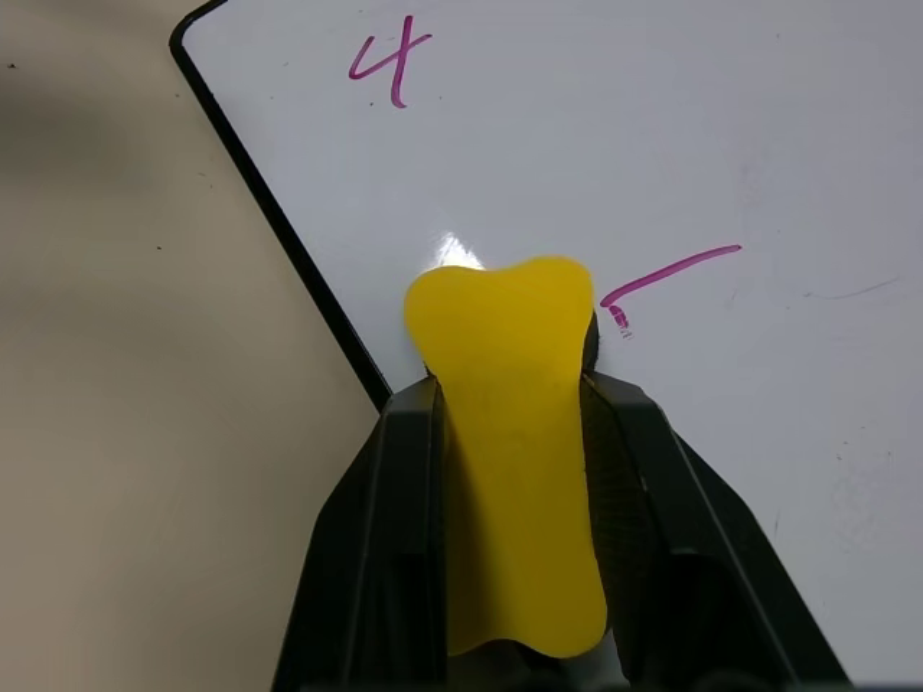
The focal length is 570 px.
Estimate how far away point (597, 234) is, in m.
0.129
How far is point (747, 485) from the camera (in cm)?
10.4
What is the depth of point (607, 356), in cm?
11.9
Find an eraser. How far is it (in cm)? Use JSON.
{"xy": [508, 460], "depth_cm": 9.1}
